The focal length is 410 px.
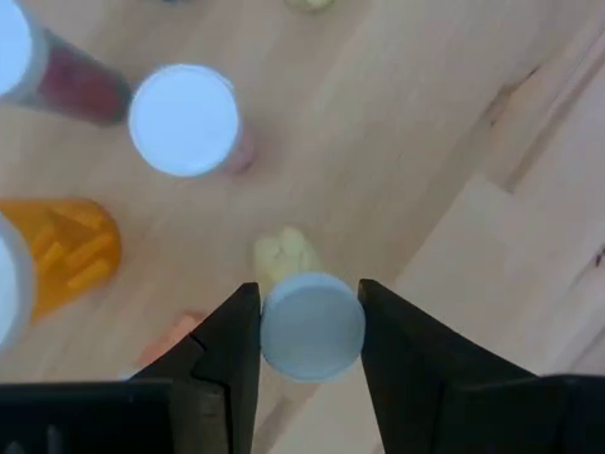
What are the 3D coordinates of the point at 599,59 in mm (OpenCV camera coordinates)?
(134, -76, 196)

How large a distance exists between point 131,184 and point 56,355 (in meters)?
0.08

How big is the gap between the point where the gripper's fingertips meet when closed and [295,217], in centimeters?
5.4

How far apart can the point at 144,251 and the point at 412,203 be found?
10.6 cm

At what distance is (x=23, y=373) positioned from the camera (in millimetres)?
164

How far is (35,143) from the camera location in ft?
0.51

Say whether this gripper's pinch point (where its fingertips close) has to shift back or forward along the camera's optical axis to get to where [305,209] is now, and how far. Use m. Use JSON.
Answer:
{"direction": "forward", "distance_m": 0.048}

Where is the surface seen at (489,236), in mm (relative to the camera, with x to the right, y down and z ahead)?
(90, 5, 205)

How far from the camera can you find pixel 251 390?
0.09m

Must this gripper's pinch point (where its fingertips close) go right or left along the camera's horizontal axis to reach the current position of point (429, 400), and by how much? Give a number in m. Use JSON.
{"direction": "right", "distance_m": 0.020}

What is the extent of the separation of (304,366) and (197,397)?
0.164 feet

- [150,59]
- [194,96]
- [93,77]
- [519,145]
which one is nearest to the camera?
[194,96]

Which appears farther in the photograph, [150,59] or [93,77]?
[150,59]

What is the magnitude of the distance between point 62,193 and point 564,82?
0.23 meters

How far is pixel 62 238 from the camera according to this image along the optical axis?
125 millimetres

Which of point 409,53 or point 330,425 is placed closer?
point 409,53

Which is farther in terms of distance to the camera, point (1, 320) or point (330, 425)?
point (330, 425)

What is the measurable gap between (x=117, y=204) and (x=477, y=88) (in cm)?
14.2

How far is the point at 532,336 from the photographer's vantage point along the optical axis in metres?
0.21

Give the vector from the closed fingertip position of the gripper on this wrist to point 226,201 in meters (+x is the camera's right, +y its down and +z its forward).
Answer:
(-0.030, -0.030, 0.047)

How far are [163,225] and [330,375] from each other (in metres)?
0.09

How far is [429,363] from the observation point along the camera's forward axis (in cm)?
6.7

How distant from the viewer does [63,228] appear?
128 mm

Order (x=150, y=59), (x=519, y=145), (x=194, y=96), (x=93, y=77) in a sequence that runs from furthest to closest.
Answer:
(x=519, y=145) > (x=150, y=59) > (x=93, y=77) > (x=194, y=96)

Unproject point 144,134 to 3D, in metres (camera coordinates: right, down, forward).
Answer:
(-0.037, -0.022, 0.093)

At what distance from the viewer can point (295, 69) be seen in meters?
0.15

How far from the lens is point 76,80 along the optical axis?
117 millimetres
